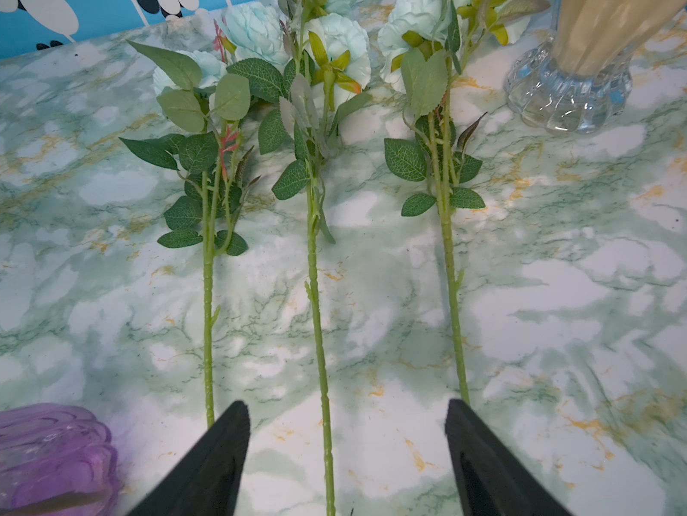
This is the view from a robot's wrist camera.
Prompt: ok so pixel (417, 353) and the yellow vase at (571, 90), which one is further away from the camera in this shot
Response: The yellow vase at (571, 90), it's more distant.

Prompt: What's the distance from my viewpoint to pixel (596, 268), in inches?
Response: 7.9in or so.

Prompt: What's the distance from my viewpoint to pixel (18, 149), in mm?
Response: Around 317mm.

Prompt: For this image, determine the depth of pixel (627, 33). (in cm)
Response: Looks like 18.4cm.

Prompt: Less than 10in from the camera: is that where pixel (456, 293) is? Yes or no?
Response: Yes

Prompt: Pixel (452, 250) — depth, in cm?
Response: About 20.1cm from the camera.

